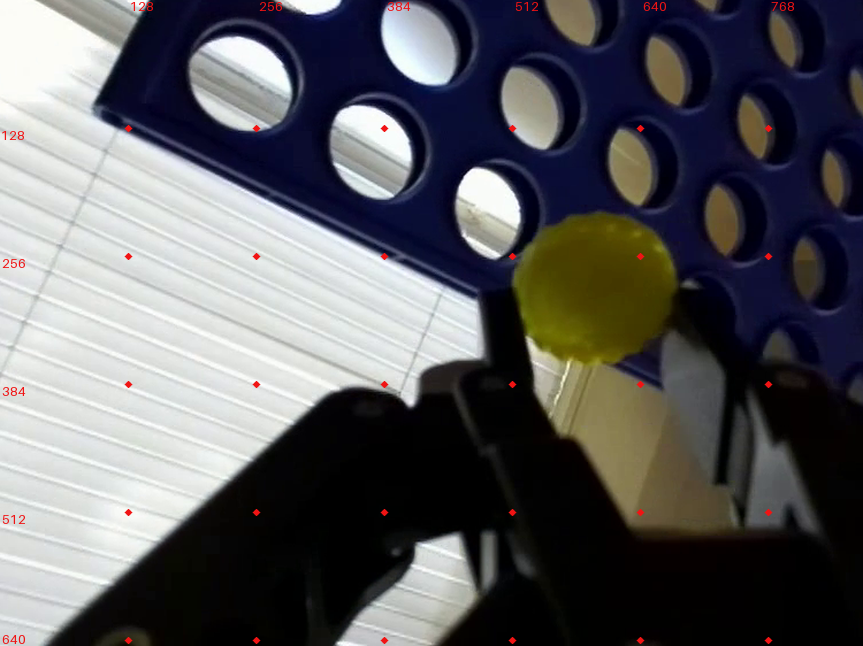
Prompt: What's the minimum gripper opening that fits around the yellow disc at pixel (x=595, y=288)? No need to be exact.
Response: 3 centimetres

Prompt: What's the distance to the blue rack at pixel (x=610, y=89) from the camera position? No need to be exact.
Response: 24 centimetres

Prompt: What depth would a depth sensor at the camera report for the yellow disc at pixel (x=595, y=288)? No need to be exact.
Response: 16 centimetres

